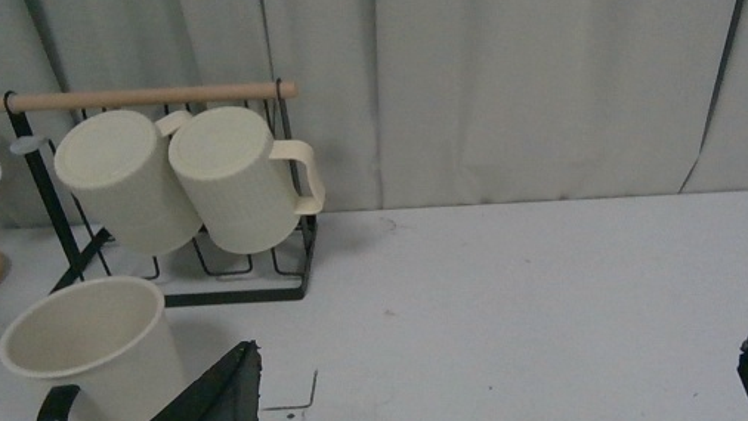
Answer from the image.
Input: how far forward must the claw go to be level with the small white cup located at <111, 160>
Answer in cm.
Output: 30 cm
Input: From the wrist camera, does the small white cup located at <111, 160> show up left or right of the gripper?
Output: Left
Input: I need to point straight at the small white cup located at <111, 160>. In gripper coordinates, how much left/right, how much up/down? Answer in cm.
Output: Left 23 cm / down 10 cm
